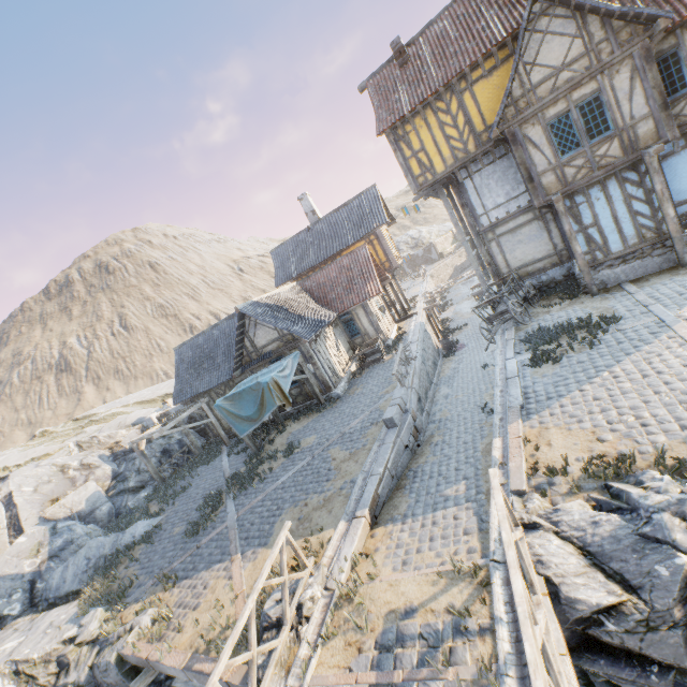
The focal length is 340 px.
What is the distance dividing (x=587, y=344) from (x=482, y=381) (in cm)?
586

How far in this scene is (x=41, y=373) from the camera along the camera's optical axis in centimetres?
7094

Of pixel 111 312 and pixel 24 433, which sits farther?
pixel 111 312

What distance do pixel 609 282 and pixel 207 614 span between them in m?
16.5

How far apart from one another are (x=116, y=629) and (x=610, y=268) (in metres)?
19.3

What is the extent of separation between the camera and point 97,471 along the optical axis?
20422 mm

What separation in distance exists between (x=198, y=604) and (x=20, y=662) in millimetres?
5283

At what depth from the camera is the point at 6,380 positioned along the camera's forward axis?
7312cm

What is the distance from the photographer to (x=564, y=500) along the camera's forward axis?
237 inches

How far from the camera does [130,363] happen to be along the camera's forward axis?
222ft

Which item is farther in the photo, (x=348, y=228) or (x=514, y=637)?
(x=348, y=228)

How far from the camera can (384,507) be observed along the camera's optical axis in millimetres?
8836

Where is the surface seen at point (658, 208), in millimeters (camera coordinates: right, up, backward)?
(10677, 4565, -11641)

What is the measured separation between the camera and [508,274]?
15.0m

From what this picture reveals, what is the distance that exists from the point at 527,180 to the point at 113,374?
75681 millimetres

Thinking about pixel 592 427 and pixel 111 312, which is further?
pixel 111 312

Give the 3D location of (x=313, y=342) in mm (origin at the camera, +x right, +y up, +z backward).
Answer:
(-1533, 28, -17844)

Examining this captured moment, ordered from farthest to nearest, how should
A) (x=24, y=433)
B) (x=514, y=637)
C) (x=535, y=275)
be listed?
(x=24, y=433)
(x=535, y=275)
(x=514, y=637)

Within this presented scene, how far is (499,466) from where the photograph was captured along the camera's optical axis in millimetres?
7508

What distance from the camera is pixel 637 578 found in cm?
449

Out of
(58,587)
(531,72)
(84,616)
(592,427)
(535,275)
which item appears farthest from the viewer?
(535,275)

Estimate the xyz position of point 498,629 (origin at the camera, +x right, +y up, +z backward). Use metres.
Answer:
(2.07, -3.82, -4.59)

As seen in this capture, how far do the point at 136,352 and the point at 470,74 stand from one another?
7403cm
